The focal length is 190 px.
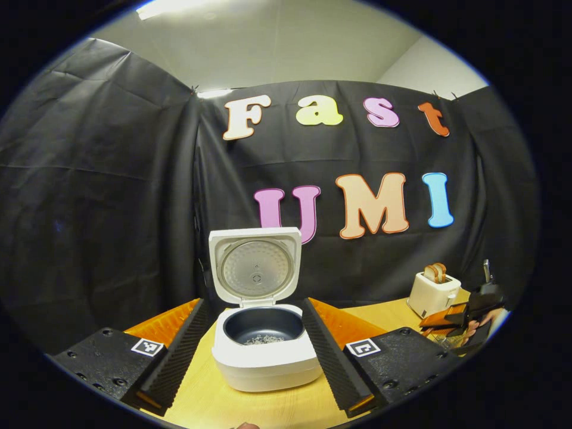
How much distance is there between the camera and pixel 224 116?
3.000ft

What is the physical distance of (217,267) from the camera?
445 mm

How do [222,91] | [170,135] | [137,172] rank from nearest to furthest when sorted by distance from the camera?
1. [137,172]
2. [170,135]
3. [222,91]

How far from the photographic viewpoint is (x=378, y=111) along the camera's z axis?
0.744 m

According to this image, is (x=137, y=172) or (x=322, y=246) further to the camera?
(x=322, y=246)

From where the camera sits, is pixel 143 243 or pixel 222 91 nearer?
pixel 143 243

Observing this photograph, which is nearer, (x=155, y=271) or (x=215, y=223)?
(x=155, y=271)

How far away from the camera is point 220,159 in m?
0.910

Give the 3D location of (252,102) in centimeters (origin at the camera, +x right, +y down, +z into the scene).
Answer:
(-15.8, -72.1, 89.2)

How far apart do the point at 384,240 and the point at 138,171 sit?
99.4cm

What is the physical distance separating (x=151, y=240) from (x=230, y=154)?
0.624 m

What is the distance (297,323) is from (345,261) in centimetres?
42.6

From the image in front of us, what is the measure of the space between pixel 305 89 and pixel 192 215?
0.954m

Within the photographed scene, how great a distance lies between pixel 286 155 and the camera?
2.765ft

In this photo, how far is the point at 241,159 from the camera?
0.895 meters

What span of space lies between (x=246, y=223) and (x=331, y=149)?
1.808 ft

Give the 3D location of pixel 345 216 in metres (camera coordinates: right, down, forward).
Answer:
(0.253, 0.009, 0.774)

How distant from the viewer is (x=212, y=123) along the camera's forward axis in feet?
3.012

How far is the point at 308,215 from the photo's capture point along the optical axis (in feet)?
2.651

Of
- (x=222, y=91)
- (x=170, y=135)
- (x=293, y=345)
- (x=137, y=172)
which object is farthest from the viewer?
(x=222, y=91)

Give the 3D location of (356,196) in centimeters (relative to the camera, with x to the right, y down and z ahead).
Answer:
(29.3, -8.2, 75.4)

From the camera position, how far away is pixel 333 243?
78.8 centimetres

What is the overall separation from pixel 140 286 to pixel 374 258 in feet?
2.980
